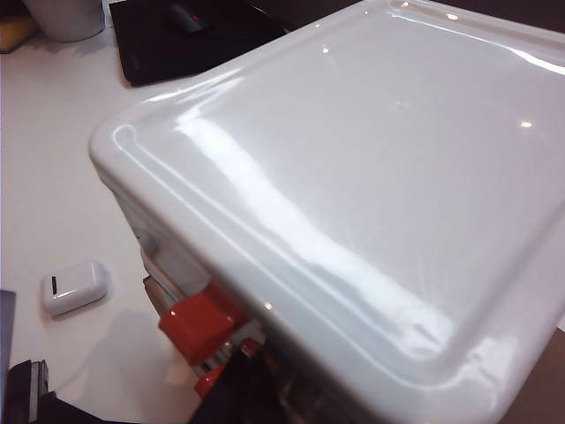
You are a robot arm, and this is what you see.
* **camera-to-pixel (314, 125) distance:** 13 cm
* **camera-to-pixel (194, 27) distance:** 74 cm
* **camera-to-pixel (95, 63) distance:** 73 cm
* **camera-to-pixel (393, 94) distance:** 14 cm
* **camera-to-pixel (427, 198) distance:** 10 cm
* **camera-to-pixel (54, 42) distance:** 80 cm
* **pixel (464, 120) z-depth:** 13 cm
